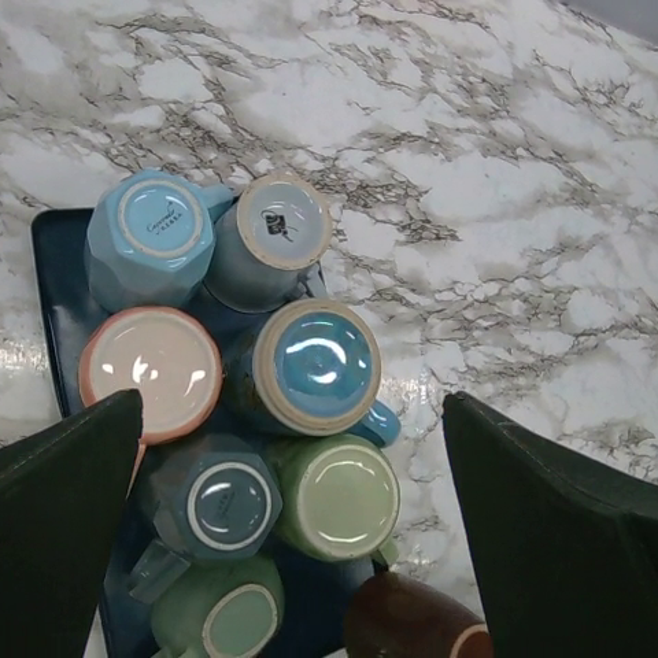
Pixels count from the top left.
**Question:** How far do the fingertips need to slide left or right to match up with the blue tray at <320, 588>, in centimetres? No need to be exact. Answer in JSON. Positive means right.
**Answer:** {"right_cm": 1}

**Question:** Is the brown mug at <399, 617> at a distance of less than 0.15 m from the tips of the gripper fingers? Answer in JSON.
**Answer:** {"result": false}

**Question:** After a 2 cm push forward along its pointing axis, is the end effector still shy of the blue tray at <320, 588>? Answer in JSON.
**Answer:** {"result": true}

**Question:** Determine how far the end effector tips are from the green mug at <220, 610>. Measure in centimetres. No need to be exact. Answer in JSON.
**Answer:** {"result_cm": 24}

